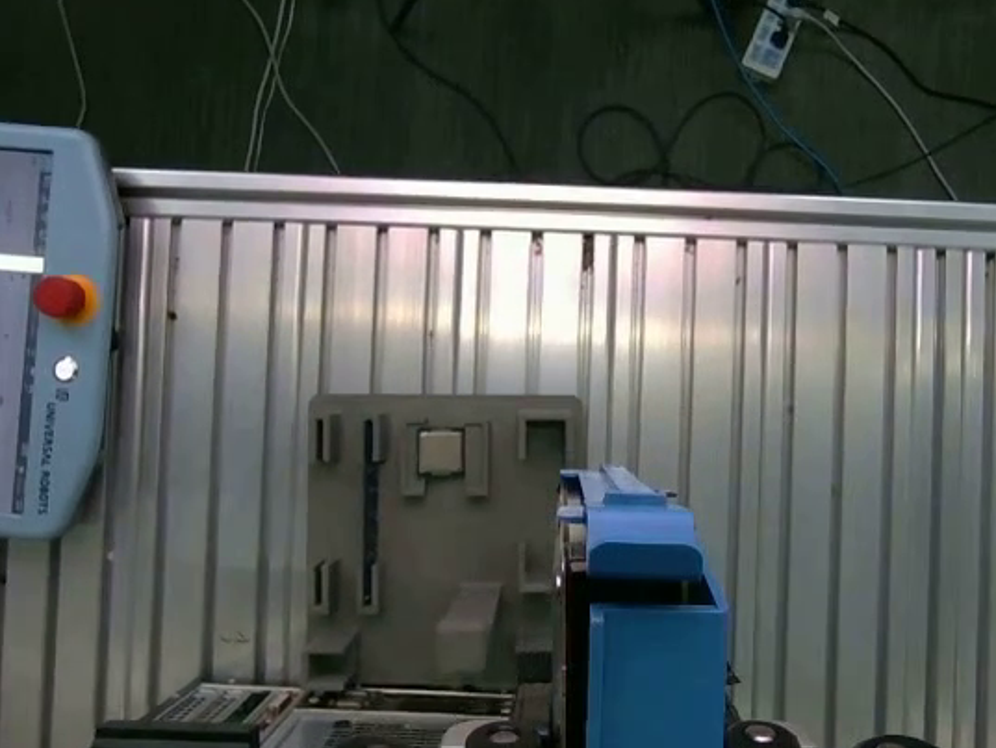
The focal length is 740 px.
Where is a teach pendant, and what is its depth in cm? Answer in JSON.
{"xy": [28, 320], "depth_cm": 52.4}
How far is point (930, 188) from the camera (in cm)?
142.9
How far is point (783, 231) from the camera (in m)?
0.57
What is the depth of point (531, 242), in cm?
57.3
